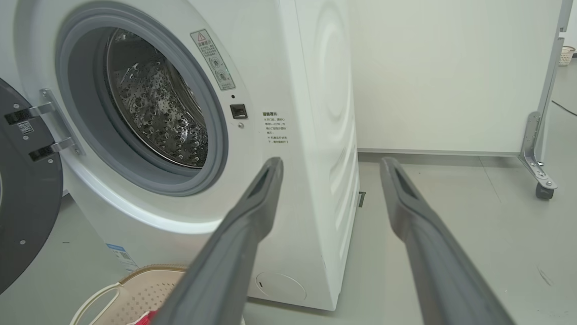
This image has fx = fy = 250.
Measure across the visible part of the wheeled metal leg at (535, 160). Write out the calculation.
Real size ≈ 24.9 cm
Endpoints: (527, 123), (544, 199)
Apparent size = √((544 - 527)² + (199 - 123)²) = 78 px
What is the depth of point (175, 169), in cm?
50.8
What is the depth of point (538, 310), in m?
0.471
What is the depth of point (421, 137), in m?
0.913
